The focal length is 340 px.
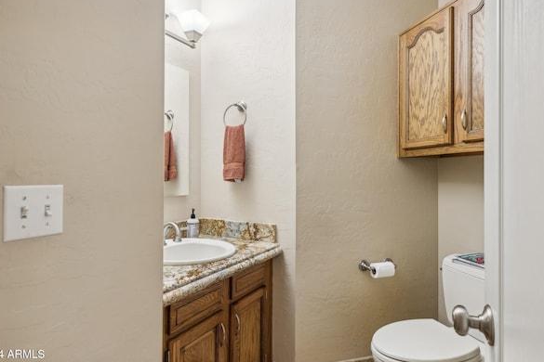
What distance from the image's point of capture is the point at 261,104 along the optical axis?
1.98m

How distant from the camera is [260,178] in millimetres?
1990

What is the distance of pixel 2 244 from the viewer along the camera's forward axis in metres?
0.64

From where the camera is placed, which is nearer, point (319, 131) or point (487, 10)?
point (487, 10)

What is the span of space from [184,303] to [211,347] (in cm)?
31

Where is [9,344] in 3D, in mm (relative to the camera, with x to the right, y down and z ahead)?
(-499, 312, 659)

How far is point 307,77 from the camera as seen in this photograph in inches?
73.8

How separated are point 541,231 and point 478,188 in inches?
66.9

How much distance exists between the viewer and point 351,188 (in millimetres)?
1981

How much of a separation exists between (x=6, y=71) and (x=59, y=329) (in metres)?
0.53

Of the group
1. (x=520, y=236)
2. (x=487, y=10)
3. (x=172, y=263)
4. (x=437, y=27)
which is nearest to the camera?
(x=520, y=236)

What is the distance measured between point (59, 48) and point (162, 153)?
0.35 metres

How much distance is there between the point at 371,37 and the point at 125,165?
5.65 ft

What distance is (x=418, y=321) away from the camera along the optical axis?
1768mm

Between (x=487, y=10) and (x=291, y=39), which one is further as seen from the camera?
(x=291, y=39)

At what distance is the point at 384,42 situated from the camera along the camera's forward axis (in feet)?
6.72

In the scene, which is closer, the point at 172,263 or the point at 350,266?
the point at 172,263

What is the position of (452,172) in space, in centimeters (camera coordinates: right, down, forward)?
(111, -6, 208)

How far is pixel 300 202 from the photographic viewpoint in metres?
1.87

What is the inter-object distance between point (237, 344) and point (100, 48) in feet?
4.58

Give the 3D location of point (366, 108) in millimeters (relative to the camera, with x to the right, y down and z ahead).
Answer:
(565, -436, 2009)

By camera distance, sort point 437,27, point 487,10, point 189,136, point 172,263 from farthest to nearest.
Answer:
point 189,136 → point 437,27 → point 172,263 → point 487,10

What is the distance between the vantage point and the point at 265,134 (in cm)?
197
